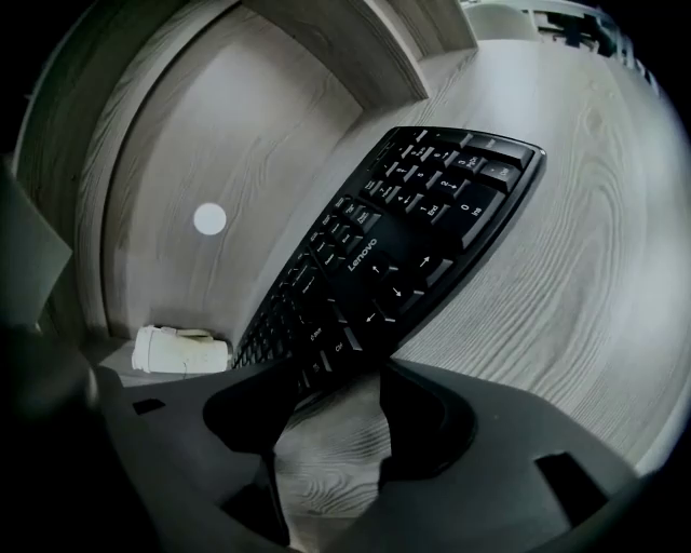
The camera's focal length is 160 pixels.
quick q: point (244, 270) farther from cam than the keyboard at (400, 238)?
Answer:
Yes.
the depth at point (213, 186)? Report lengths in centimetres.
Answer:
That's 17 cm.
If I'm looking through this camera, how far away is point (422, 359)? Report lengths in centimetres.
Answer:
Around 9 cm.
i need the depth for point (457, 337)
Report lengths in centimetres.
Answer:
It's 8 cm away.
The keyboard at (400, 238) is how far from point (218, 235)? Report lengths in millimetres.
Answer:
That's roughly 264 mm.
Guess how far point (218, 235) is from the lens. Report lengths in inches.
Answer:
Close to 8 in.
